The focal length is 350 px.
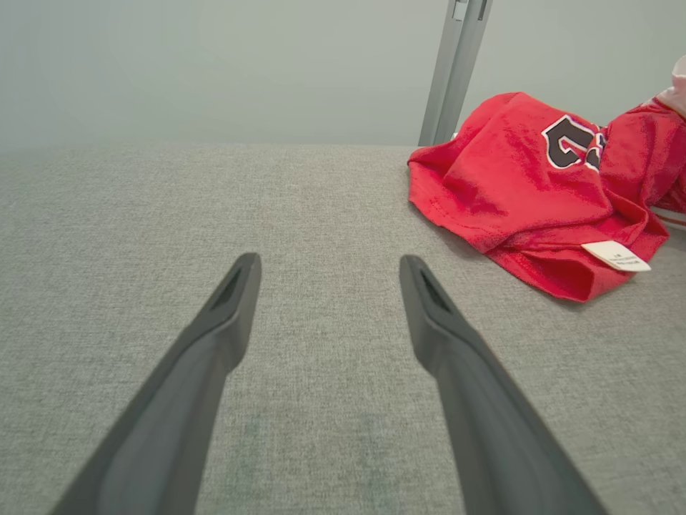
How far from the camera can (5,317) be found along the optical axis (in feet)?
0.559

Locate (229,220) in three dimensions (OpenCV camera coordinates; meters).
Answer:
(-0.083, -0.027, 0.247)

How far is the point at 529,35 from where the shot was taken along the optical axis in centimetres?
61.1

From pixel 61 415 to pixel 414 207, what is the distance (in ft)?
0.824

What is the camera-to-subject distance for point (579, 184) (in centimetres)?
26.5

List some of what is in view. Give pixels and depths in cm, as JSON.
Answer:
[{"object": "garment", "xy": [523, 186], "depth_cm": 26.7}]

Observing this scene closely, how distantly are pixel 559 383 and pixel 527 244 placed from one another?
9.1 centimetres

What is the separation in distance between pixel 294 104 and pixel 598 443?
24.86 inches

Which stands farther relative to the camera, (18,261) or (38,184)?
(38,184)

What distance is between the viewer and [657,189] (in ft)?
0.902

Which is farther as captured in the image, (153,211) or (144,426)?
(153,211)

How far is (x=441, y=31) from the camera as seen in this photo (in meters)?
0.588

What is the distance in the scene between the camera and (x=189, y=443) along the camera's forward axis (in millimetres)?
62

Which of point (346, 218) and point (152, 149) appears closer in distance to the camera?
point (346, 218)

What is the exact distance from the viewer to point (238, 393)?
157 millimetres

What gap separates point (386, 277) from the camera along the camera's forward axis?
218 mm

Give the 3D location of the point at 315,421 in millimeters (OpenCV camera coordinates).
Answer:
(-12, 71, 152)

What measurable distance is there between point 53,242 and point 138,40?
0.491 meters
